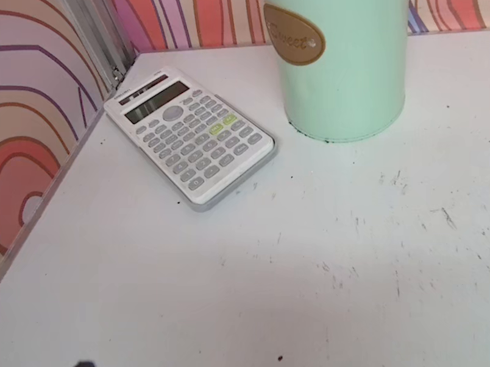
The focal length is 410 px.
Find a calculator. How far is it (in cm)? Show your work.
Position in the image: (198, 139)
Edges: (151, 163), (222, 98)
Apparent span = sqrt((222 - 151)**2 + (163 - 98)**2) = 96 px
Actual span ~ 8.1 cm
Distance from the camera = focal length * actual span / apparent span = 410 * 8.1 / 96 = 34.6 cm
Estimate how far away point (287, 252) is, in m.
0.270
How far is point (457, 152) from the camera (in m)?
0.305
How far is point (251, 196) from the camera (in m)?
0.306
